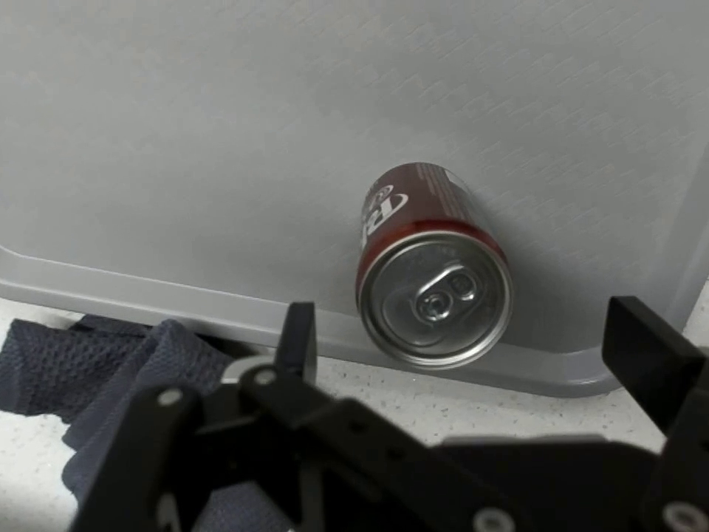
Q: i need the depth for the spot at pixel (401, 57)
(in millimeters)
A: The depth is 255 millimeters.
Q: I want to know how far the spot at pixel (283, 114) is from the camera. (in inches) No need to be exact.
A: The camera is 11 inches from the spot at pixel (283, 114).
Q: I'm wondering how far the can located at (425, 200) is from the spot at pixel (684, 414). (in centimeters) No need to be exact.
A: It comes to 13 centimeters.
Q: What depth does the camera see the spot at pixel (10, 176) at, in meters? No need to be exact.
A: Close to 0.29 meters.
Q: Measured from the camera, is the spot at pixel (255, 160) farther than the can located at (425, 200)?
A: Yes.
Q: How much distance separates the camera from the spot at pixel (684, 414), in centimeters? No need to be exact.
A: The spot at pixel (684, 414) sits about 9 centimeters away.
